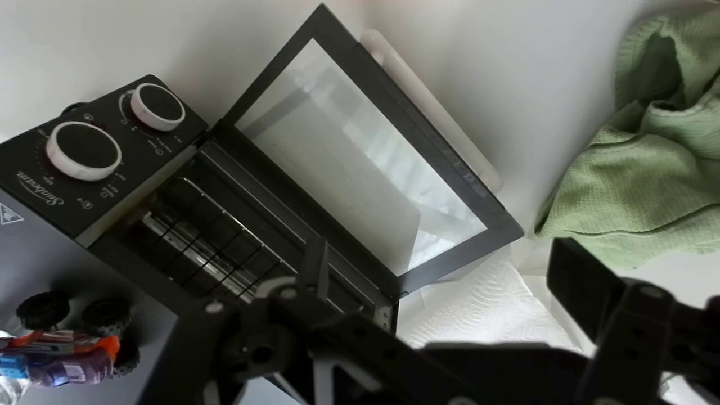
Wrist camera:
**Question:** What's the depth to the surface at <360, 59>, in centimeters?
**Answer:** The camera is 34.5 cm from the surface at <360, 59>.

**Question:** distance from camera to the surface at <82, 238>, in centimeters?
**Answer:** 27.5 cm.

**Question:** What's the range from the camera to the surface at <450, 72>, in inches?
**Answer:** The depth is 16.1 in.

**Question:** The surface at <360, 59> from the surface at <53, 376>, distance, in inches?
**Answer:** Estimated: 12.3 in.

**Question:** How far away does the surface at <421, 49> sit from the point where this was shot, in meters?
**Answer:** Close to 0.402 m.

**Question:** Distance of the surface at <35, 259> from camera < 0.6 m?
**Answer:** yes

